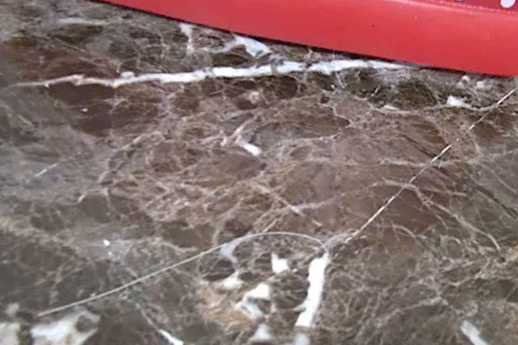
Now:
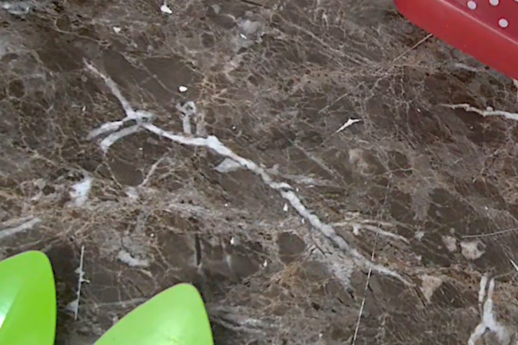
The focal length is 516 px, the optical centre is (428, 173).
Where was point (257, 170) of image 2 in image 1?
out of view
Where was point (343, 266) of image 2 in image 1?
out of view
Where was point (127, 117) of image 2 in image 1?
out of view
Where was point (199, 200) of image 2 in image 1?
out of view
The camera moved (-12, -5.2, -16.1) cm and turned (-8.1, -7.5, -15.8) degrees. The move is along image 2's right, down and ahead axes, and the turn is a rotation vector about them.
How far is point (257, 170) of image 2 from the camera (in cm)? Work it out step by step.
Same point in image 1: out of view, so can't triangulate
Estimated depth: about 31.2 cm
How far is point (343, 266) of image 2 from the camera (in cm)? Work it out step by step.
Same point in image 1: out of view, so can't triangulate
Estimated depth: about 30.4 cm
